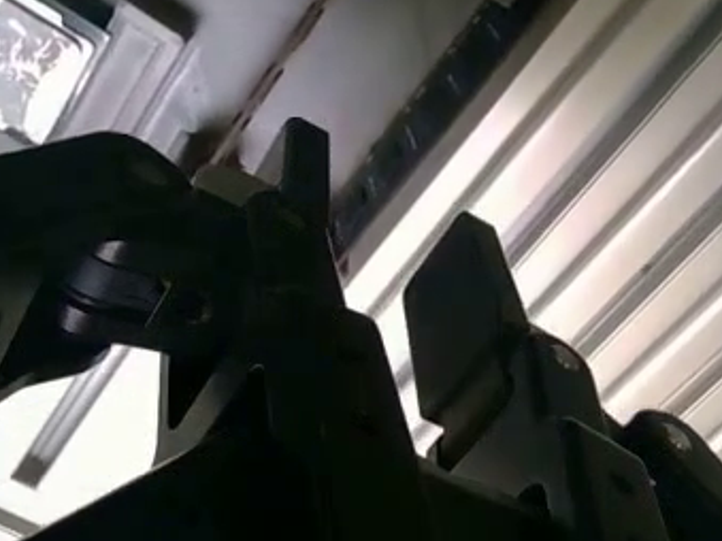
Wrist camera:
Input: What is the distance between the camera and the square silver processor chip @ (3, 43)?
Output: 19.1 cm.
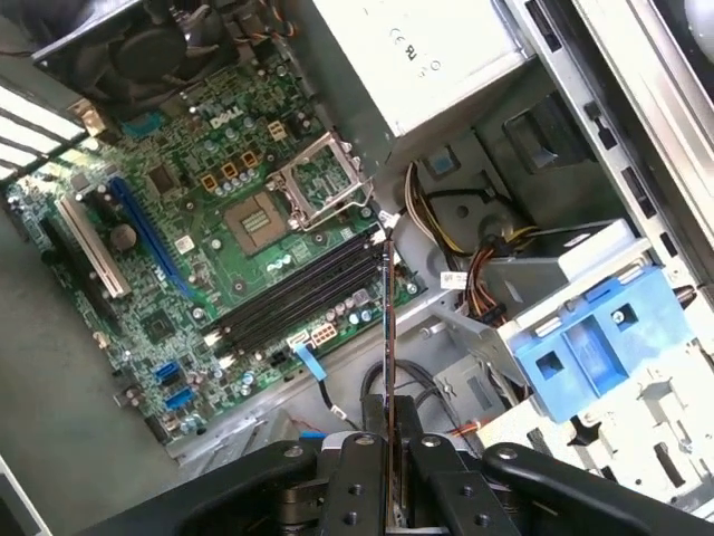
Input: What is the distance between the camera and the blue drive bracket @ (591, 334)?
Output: 21.5 cm.
